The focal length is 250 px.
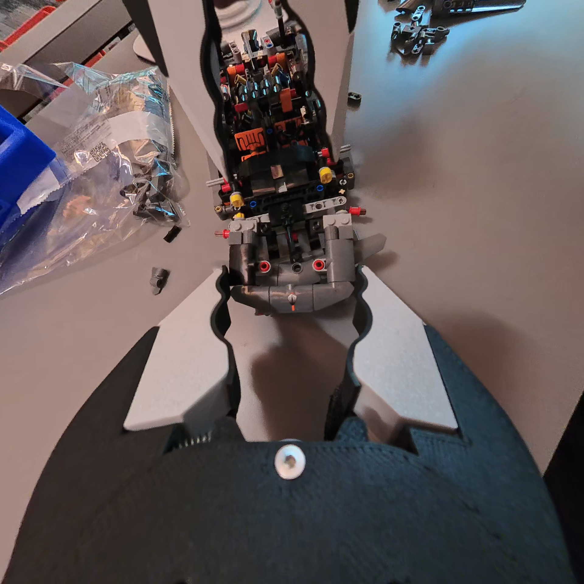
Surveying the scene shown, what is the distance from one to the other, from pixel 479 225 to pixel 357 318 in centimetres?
14.9

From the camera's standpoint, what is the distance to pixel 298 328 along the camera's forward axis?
179 millimetres

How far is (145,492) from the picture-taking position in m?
0.04

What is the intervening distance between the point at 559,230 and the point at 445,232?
0.07 m

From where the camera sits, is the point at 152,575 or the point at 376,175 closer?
the point at 152,575

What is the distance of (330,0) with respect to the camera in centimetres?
11.0

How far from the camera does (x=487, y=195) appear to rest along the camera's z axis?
0.621ft

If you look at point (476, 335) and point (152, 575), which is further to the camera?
point (476, 335)

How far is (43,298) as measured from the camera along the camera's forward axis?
217 millimetres

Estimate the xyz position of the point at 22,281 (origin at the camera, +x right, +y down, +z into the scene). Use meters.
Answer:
(-0.236, -0.009, 0.214)

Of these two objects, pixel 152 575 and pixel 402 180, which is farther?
pixel 402 180

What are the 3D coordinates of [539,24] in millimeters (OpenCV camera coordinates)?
(236, -255, 233)

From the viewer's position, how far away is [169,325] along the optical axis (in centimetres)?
9.0

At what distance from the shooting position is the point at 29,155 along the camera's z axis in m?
0.22

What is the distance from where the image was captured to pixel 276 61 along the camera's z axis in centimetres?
21.3

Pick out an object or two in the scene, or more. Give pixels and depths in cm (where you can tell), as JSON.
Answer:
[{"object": "long brick-built model", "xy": [284, 196], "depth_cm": 17.1}, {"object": "bright blue plastic bin", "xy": [19, 164], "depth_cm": 21.3}, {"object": "clear crinkled plastic bag", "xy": [95, 151]}, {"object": "plain beige tabletop", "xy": [458, 189], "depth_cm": 19.4}]

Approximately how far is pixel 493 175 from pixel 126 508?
0.899 feet

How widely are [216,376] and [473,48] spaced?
365 millimetres
